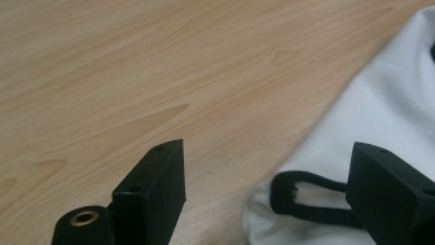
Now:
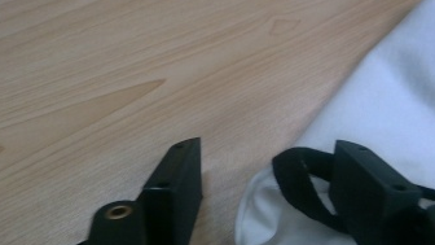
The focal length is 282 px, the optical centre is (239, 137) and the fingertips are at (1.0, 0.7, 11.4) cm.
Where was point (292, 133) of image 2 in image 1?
[292, 144]
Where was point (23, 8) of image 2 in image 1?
[75, 52]
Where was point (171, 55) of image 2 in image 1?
[192, 84]
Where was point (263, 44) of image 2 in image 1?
[267, 72]
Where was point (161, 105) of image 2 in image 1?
[185, 125]
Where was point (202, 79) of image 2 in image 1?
[218, 103]
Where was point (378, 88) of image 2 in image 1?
[363, 106]
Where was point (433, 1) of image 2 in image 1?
[408, 32]
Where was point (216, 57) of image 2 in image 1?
[229, 85]
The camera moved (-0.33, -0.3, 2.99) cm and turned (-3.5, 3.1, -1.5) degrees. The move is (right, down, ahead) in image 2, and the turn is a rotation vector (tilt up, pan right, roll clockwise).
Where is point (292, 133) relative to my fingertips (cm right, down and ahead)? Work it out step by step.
In image 1: (292, 144)
Lens distortion: small
With the camera's turn undone = (292, 144) rotated by (3.5, -3.1, 1.5) degrees = (276, 128)
Shift in x = 276 - 292 = -16 px
Pixels from centre = 276 - 239 = 37 px
Depth = (focal length * move right - pixels from centre * move ahead) / shift = (282 * (-0.33) - 37 * 2.99) / (-16) = (-93.06 - 110.63) / (-16) = -203.69 / (-16) = 12.7 cm
Right of the camera = (x - centre x) * depth / focal length = (292 - 239) * 12.7 / 282 = 2.4 cm
Down from the camera = (y - centre y) * depth / focal length = (133 - 137) * 12.7 / 282 = -0.2 cm
From the fingertips = (right, down, depth) - fingertips = (2.4, -0.2, 12.7) - (1.0, 0.7, 11.4) = (1.4, -0.9, 1.3) cm
Between the fingers? no
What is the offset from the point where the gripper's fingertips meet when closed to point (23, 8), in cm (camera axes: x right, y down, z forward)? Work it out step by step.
In image 1: (75, 52)
Lens distortion: small
With the camera's turn undone = (75, 52) rotated by (3.5, -3.1, 1.5) degrees = (53, 25)
Shift in x = 53 - 23 = 30 px
Pixels from centre = 53 - 239 = -186 px
Depth = (focal length * move right - pixels from centre * move ahead) / shift = (282 * (-0.33) - (-186) * 2.99) / 30 = (-93.06 - (-556.14)) / 30 = 463.08 / 30 = 15.4 cm
Right of the camera = (x - centre x) * depth / focal length = (23 - 239) * 15.4 / 282 = -11.8 cm
Down from the camera = (y - centre y) * depth / focal length = (8 - 137) * 15.4 / 282 = -7.0 cm
From the fingertips = (right, down, depth) - fingertips = (-11.8, -7.0, 15.4) - (1.0, 0.7, 11.4) = (-12.8, -7.7, 4.0) cm
Between the fingers? no
